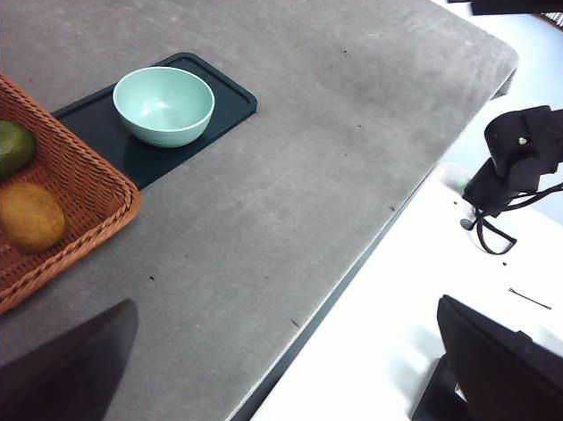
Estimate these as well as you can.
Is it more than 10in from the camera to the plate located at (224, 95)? yes
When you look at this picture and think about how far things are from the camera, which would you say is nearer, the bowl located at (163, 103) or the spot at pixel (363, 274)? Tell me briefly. The spot at pixel (363, 274) is nearer.
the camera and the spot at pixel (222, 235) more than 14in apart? yes
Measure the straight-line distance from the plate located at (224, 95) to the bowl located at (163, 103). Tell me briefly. Around 3.8in, point to point.
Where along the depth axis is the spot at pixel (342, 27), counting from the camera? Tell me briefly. 31.7in, roughly.
